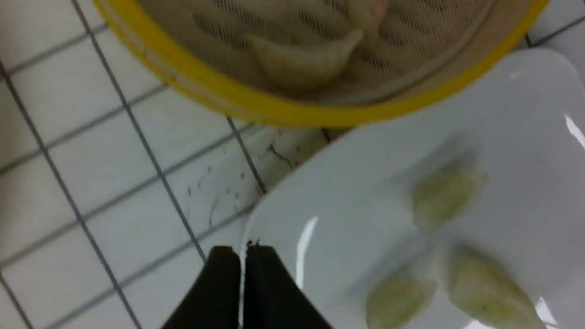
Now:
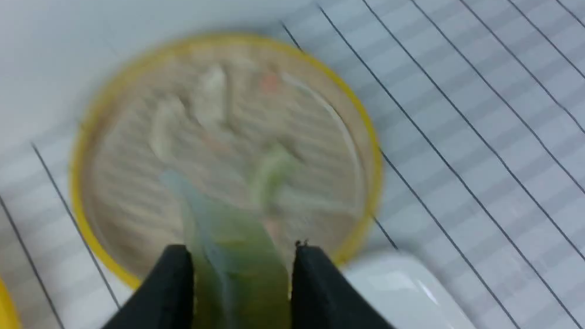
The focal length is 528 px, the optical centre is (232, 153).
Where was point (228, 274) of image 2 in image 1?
moved
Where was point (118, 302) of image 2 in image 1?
[142, 89]
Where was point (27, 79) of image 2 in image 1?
out of view
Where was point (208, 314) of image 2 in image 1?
on the gripper
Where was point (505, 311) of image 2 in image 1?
out of view
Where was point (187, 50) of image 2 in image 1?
out of view
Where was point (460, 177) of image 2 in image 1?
out of view
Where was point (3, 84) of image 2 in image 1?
out of view
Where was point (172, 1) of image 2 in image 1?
out of view
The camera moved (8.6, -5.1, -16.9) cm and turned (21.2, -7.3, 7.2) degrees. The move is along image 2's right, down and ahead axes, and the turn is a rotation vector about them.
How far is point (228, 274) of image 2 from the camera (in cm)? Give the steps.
Match in image 1: it moved, so can't triangulate
Depth ≈ 10.2 cm
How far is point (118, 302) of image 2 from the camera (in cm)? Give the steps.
Match in image 1: (142, 89)
Lens distortion: small
With the camera's turn undone = (142, 89) rotated by (-21.2, 7.3, -7.2) degrees = (214, 295)
Disparity in x = 214 - 118 = 96 px
Pixels from centre = 214 - 232 = -18 px
Depth = (focal length * move right - pixels from centre * move ahead) / disparity = (528 * 8.6 - (-18) * (-16.9)) / 96 = (4540.8 - 304.2) / 96 = 4236.6 / 96 = 44.1 cm
